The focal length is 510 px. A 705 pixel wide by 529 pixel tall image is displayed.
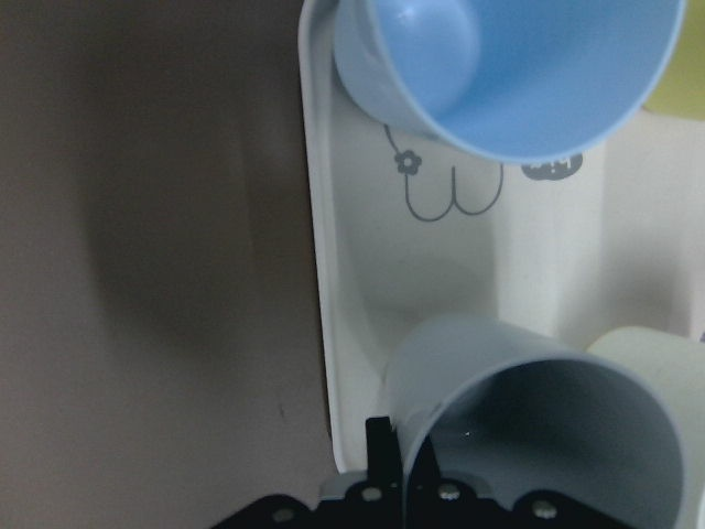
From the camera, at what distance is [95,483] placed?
199 mm

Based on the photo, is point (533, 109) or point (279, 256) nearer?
point (533, 109)

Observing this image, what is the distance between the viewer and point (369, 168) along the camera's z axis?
0.638 ft

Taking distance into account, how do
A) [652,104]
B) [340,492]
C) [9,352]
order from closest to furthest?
[340,492] < [9,352] < [652,104]

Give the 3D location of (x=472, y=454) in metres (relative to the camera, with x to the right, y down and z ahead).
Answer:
(0.047, 0.076, 0.207)

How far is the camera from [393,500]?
11.1 centimetres

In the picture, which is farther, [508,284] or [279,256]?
[508,284]

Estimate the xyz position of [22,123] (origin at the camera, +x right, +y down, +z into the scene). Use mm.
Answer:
(-108, -46, 165)

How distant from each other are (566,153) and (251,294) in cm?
12.4

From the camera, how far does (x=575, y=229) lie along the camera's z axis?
0.733 ft

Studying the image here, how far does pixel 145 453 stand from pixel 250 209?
105 millimetres

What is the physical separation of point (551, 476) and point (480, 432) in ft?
0.122

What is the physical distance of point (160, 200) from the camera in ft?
0.593

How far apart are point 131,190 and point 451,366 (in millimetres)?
124

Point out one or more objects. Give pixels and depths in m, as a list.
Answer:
- cup [528,425]: 0.205 m

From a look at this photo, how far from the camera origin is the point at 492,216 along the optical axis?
212 millimetres

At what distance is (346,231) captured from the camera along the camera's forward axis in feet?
0.649

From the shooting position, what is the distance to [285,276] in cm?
19.8
